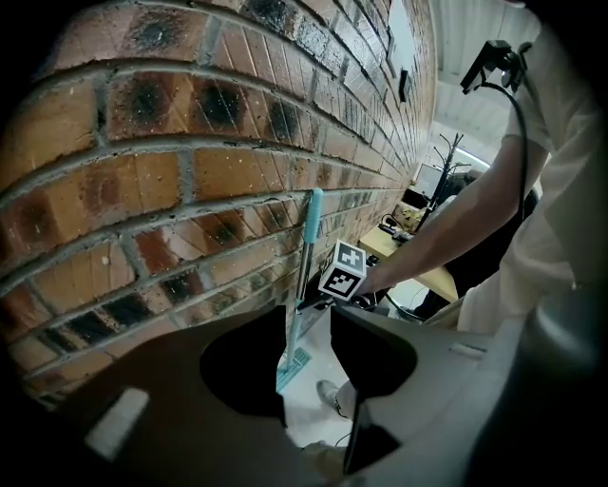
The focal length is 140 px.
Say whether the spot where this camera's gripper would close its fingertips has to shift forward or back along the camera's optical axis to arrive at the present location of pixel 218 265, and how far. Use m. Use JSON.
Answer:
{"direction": "forward", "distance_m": 0.054}

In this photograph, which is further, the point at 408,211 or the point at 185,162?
the point at 408,211

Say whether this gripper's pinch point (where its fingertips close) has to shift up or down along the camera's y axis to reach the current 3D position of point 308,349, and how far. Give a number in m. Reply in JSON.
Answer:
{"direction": "down", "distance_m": 0.800}

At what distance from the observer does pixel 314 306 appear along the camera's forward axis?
1.001ft

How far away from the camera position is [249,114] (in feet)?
0.337

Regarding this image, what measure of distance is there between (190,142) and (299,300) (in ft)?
1.145

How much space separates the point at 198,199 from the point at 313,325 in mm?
1258

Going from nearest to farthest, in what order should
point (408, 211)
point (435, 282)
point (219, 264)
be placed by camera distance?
point (219, 264)
point (435, 282)
point (408, 211)

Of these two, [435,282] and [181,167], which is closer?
[181,167]

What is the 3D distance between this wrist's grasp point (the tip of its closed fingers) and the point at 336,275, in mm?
140

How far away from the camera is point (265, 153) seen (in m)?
0.140

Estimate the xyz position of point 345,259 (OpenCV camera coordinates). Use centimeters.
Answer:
(7.1, 3.5, 24.9)

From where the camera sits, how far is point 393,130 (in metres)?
0.389

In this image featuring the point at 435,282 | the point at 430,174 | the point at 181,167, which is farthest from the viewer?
the point at 430,174

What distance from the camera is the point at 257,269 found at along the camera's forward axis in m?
0.231

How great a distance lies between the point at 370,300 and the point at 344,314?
26.7cm

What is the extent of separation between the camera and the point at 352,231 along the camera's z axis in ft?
1.899

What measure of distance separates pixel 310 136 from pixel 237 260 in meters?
0.197

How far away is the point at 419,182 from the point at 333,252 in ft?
10.868

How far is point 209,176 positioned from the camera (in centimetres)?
10.9

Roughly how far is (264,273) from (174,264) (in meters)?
0.152

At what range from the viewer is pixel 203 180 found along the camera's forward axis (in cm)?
10.7

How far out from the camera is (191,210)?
111mm

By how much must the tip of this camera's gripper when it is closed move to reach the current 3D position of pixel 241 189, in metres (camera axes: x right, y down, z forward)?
(-0.076, -0.107, 0.032)

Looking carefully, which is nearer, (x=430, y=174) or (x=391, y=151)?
(x=391, y=151)

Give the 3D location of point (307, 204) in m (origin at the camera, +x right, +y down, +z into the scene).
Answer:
(0.003, -0.061, 0.246)

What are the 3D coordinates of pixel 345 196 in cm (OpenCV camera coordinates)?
(10.1, -11.1, 34.9)
